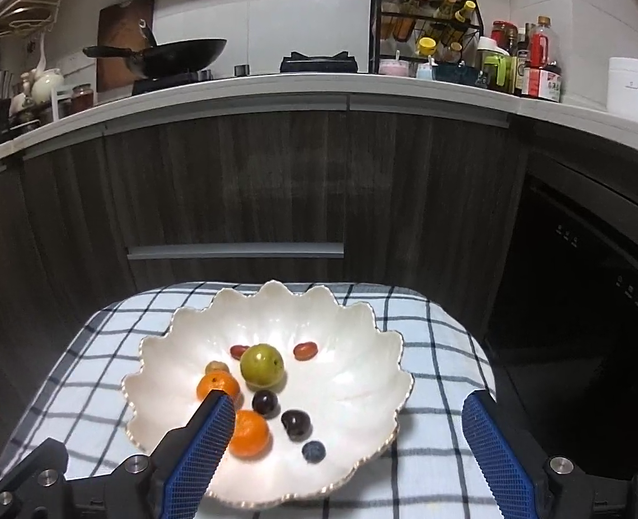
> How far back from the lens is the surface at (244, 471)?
Approx. 26.5 cm
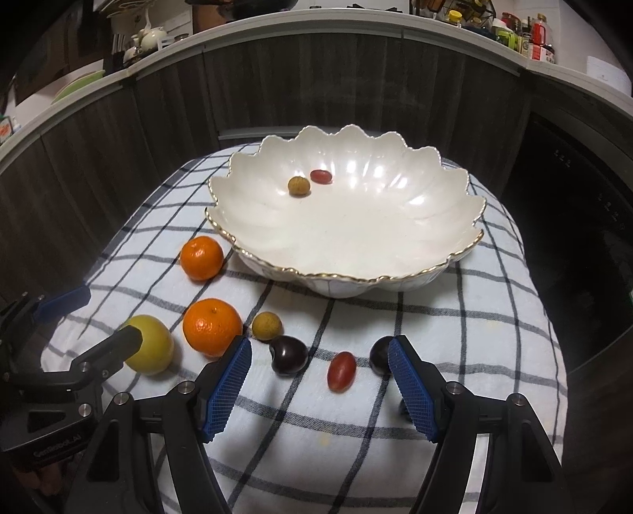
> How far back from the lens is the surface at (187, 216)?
Approx. 29.1 cm
